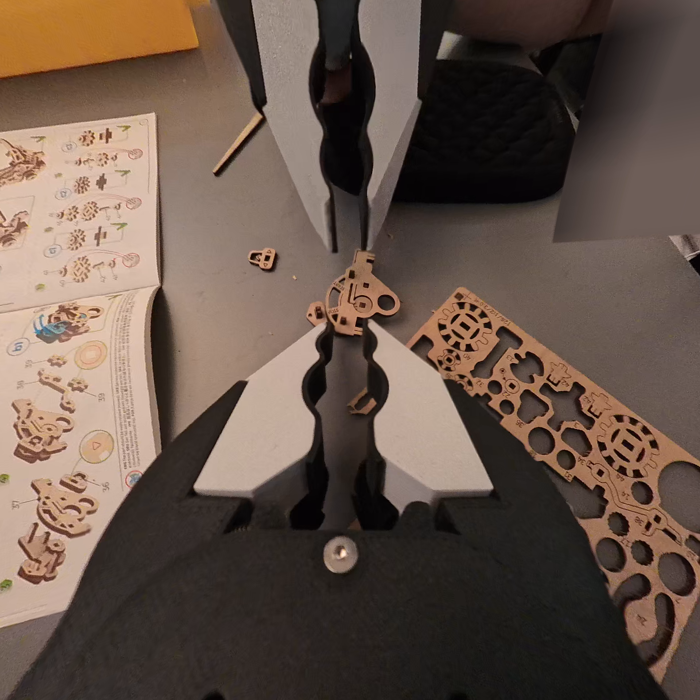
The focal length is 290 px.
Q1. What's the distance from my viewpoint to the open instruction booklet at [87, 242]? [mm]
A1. 182 mm

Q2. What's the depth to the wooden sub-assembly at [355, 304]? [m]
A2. 0.165 m

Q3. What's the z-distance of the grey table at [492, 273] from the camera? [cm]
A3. 18.6 cm

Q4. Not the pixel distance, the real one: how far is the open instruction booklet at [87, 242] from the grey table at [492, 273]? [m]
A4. 0.254 m

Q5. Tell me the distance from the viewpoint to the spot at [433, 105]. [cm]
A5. 20.9 cm

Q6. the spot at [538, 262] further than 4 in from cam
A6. yep

